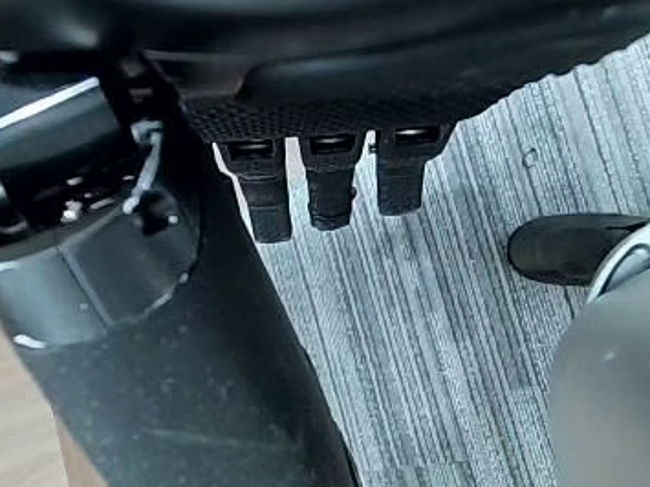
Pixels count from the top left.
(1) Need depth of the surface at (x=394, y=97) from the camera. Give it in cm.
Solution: 7.1 cm.
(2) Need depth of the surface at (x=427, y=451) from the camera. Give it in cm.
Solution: 62.6 cm.
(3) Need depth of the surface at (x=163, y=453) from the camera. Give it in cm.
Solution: 6.4 cm.
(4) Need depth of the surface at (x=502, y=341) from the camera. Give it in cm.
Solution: 59.8 cm.
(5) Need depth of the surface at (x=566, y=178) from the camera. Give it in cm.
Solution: 58.2 cm.
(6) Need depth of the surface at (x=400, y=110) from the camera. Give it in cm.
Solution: 7.9 cm.
